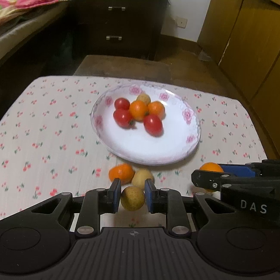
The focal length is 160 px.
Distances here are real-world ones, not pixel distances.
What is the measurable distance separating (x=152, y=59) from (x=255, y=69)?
2.170 ft

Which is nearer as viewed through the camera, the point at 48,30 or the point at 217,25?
the point at 48,30

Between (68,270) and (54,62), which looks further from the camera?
(54,62)

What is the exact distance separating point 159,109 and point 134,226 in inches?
7.83

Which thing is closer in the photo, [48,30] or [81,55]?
[48,30]

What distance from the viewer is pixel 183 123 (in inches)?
11.72

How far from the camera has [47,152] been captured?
23.0cm

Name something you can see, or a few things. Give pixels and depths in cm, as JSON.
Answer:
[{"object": "tan fruit", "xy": [132, 198], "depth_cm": 14.4}, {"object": "small orange fruit", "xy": [121, 173], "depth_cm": 20.5}, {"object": "cherry-print tablecloth", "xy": [37, 133], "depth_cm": 24.7}, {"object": "flowered plate", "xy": [177, 148], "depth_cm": 26.2}]

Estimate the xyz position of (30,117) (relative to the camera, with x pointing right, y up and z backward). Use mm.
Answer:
(-216, 46, -265)

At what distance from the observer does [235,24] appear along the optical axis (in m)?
0.702

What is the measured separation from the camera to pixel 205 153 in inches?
11.07

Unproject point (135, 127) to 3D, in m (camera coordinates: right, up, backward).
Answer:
(-0.007, 0.023, -0.284)

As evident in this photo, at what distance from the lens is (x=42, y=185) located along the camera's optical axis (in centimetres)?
19.7

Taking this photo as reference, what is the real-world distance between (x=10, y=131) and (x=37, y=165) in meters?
0.108

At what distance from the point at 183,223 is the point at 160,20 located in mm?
1033

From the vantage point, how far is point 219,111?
0.362m

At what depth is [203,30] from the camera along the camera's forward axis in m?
1.086

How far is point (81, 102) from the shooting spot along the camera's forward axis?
31.2cm
